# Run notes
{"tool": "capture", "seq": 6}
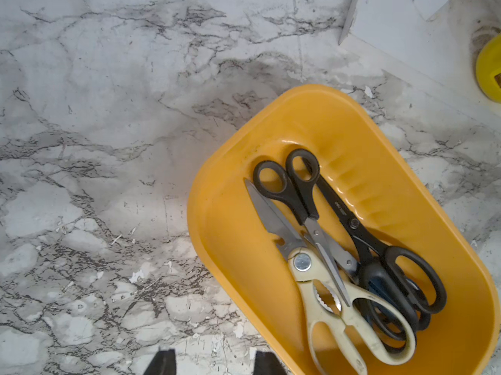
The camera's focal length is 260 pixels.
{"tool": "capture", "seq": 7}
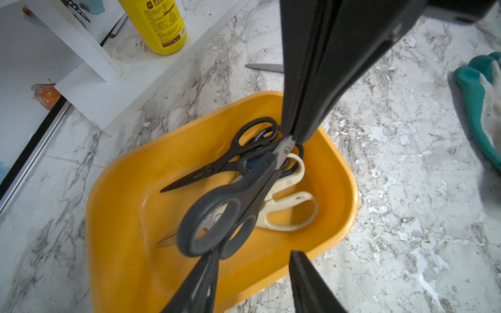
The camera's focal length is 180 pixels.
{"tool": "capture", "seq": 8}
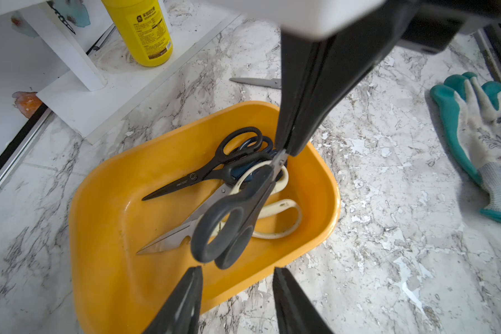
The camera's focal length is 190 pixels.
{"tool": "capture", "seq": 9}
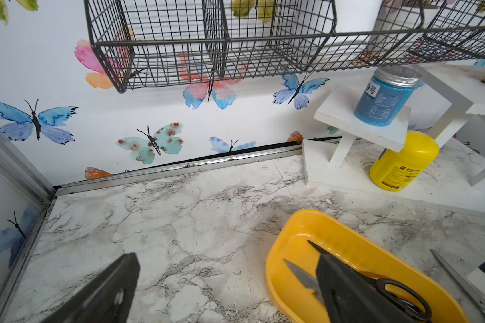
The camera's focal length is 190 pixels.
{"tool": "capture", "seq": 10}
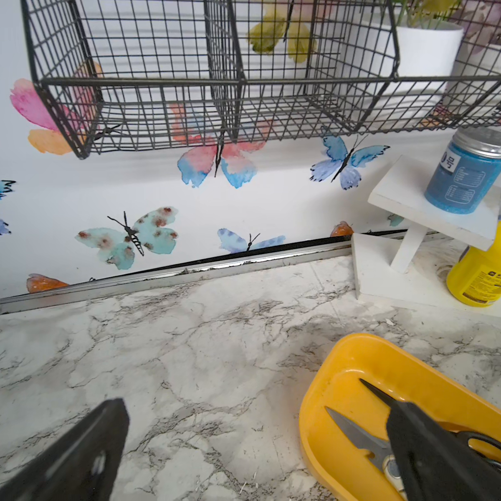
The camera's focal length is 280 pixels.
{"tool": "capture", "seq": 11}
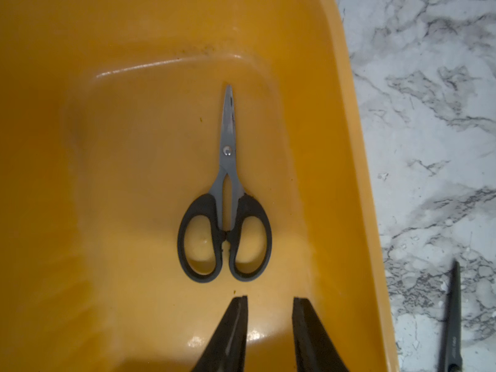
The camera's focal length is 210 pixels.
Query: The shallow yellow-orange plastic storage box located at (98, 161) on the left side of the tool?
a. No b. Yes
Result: b.
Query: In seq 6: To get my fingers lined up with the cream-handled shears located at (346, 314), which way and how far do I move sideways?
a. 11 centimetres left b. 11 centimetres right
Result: b.
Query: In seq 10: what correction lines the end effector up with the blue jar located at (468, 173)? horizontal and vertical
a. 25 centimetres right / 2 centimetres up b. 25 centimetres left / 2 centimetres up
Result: a.
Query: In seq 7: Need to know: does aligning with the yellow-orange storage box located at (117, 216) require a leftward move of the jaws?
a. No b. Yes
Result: b.
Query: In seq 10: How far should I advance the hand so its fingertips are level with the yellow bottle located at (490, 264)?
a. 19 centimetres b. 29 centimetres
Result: b.
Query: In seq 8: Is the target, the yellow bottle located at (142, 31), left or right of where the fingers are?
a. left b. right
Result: a.
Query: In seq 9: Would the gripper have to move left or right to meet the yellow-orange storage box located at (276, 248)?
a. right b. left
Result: a.
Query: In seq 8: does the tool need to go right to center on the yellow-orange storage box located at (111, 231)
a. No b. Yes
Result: a.
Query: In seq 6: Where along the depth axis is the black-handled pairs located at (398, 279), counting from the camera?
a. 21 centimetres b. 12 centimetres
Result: a.
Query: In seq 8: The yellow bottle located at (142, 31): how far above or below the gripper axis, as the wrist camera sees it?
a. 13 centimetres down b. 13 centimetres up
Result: b.
